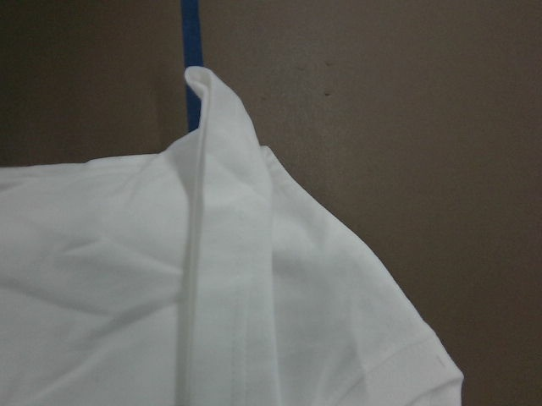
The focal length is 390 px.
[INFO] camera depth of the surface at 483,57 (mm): 256
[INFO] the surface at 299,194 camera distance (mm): 200
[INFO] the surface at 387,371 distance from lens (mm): 179
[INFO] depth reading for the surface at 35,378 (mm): 154
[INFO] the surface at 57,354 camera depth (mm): 157
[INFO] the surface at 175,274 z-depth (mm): 169
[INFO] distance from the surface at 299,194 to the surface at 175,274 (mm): 73
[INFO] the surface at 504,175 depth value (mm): 228
